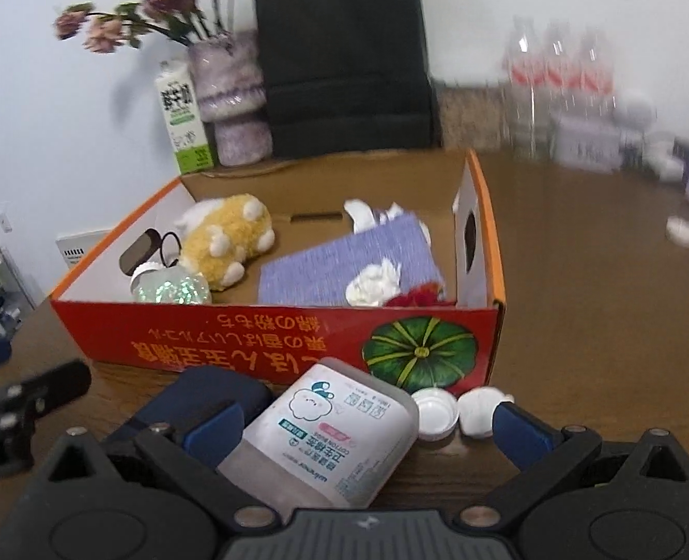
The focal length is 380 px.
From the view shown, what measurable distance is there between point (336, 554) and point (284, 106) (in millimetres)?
622

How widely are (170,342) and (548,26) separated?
676 mm

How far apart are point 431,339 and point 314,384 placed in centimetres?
6.1

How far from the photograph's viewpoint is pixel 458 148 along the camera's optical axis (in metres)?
0.550

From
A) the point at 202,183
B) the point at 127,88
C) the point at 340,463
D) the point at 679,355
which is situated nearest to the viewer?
the point at 340,463

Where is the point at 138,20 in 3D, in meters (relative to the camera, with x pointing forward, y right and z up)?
(0.477, -0.359, 0.451)

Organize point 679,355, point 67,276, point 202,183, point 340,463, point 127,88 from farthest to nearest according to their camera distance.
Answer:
point 127,88, point 202,183, point 67,276, point 679,355, point 340,463

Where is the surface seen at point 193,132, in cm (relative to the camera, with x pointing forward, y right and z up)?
(64.7, -28.5, 28.1)

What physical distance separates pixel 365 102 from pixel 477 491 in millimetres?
528

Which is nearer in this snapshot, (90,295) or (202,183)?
(90,295)

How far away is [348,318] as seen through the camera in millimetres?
183

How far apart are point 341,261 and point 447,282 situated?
0.285 ft

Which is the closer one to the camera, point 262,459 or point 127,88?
point 262,459

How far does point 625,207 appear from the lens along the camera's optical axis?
1.209 ft

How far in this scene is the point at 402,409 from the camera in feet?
0.540

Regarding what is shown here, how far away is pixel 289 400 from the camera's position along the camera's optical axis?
17.6 cm

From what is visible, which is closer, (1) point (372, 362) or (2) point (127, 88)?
(1) point (372, 362)

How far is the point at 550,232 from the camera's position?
0.339 m

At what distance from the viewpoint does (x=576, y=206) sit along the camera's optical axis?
37.8 centimetres

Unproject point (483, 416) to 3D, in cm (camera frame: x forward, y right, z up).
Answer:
(18.3, 7.3, -7.1)

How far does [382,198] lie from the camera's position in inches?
15.27

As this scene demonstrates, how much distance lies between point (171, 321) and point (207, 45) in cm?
51.7

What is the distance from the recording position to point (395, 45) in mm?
471
